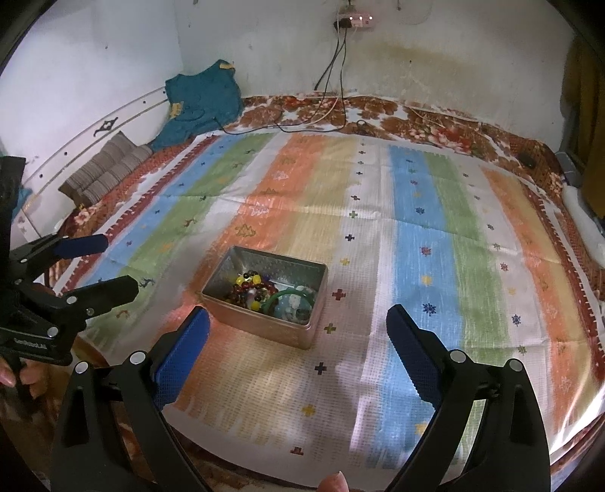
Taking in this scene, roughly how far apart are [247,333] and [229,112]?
3.089ft

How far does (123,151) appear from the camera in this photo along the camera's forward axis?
0.680 meters

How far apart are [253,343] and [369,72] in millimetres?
1080

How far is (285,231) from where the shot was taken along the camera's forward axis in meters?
0.422

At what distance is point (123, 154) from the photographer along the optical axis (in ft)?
2.212

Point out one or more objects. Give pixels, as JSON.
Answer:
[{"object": "green bangle", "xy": [289, 299]}, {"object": "rectangular metal tin", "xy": [320, 280]}]

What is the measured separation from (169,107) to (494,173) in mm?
1496

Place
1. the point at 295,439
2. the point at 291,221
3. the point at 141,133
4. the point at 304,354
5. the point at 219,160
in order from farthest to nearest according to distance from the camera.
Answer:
the point at 141,133, the point at 219,160, the point at 291,221, the point at 304,354, the point at 295,439

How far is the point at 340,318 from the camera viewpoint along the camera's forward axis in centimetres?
29.8

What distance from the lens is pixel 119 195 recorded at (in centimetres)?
57.3

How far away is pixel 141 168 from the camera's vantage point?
0.678 metres

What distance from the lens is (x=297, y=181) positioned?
0.527 meters

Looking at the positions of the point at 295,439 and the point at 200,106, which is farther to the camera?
the point at 200,106

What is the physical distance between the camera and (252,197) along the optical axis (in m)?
0.494

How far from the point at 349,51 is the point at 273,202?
33.03 inches

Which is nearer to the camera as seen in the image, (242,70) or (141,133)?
(141,133)

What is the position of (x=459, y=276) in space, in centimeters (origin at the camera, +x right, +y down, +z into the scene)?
(26.8, 5.0, 32.7)

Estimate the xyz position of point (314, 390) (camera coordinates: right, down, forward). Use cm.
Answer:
(1.5, 16.2, 23.0)
